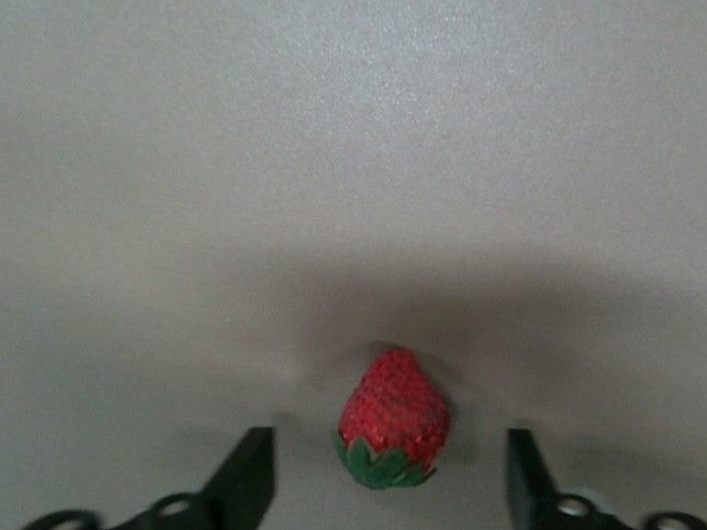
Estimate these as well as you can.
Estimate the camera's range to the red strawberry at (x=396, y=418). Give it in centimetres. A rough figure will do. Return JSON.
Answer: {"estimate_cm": 14}
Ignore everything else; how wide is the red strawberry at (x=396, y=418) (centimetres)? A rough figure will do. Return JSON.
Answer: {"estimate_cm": 3}
